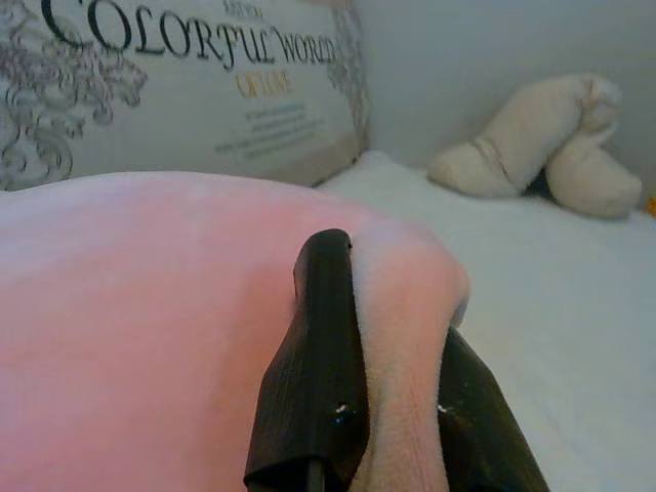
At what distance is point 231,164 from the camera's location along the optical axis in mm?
649

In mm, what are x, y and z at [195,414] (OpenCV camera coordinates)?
(-27, 36, 87)

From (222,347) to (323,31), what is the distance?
3.135ft

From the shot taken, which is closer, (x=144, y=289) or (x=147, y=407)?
(x=147, y=407)

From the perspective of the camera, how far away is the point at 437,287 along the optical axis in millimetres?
74

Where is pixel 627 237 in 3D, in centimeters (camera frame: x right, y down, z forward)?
(61.0, -1.5, 84.0)

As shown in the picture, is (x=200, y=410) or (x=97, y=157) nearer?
(x=200, y=410)

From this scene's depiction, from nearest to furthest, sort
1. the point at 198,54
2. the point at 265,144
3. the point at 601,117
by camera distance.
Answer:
the point at 198,54 → the point at 265,144 → the point at 601,117

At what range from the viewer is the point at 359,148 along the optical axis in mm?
1139

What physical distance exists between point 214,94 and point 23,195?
466 mm

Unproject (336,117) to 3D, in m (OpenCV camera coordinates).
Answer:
(0.023, -0.292, 0.959)

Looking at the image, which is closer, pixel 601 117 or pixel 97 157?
pixel 97 157

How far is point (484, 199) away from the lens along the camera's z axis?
3.121ft

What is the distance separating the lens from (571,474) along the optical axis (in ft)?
1.130

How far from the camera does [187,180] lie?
0.193 metres

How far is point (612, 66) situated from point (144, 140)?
1015 millimetres

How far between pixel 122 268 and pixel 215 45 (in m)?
0.581

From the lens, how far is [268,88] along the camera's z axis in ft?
2.403

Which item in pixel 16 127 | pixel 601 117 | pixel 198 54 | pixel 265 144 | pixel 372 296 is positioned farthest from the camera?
pixel 601 117

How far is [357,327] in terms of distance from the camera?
6.5 cm

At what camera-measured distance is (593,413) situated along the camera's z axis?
1.342 ft

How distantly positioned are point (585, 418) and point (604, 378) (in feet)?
0.261

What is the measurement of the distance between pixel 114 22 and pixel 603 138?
0.970 meters
